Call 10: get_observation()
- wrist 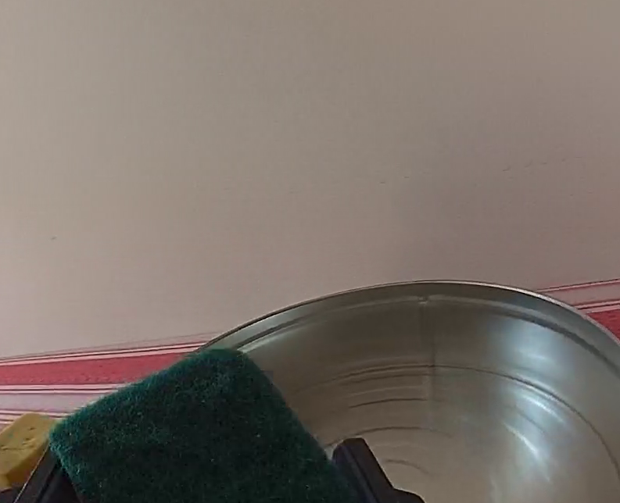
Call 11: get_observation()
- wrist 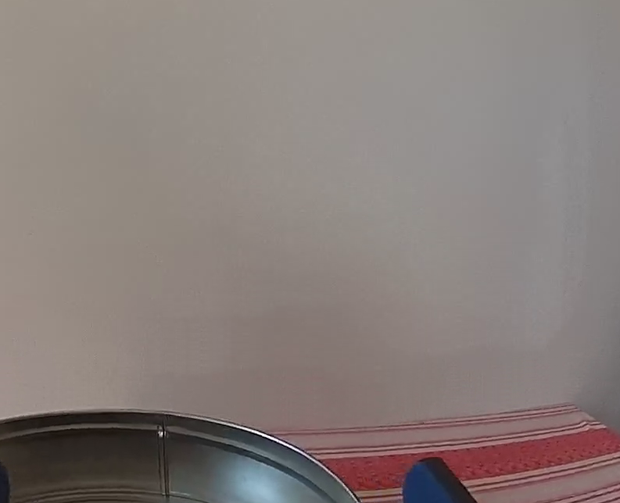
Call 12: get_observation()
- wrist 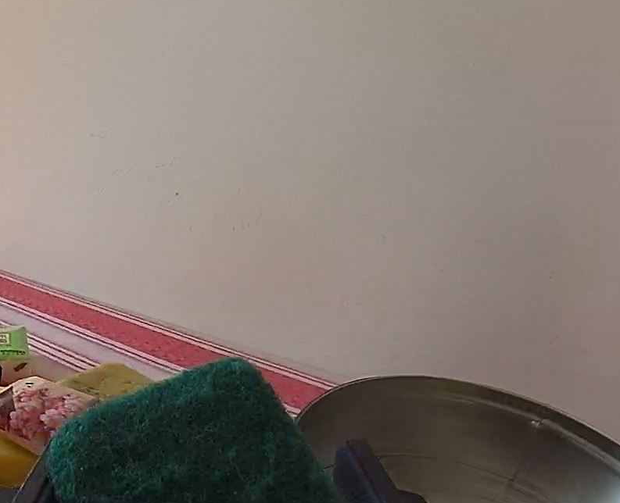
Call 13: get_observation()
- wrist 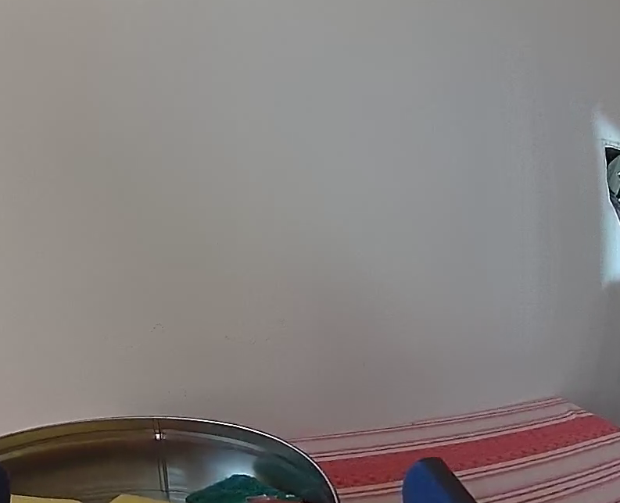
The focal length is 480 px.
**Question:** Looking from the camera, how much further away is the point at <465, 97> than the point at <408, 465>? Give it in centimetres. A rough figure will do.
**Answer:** 9 centimeters

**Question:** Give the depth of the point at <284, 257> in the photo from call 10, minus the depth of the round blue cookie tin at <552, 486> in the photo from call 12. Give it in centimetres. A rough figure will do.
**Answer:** 14 centimeters

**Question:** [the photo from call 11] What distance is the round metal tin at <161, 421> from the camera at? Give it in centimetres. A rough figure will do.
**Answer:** 24 centimeters

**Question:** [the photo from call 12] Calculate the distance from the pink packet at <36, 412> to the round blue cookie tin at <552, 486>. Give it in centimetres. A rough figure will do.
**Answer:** 29 centimeters

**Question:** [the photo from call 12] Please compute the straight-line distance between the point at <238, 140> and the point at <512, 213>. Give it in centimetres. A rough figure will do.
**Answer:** 23 centimeters

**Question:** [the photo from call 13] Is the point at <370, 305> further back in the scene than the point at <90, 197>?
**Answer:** yep

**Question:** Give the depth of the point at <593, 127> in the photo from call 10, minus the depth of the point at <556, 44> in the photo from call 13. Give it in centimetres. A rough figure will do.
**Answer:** -16 centimeters

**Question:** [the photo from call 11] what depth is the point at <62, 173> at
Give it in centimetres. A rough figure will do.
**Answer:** 31 centimeters

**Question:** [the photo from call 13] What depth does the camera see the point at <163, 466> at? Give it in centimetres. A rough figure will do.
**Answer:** 29 centimeters

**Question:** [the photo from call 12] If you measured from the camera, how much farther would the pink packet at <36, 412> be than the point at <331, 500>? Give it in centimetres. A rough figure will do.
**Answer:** 10 centimeters

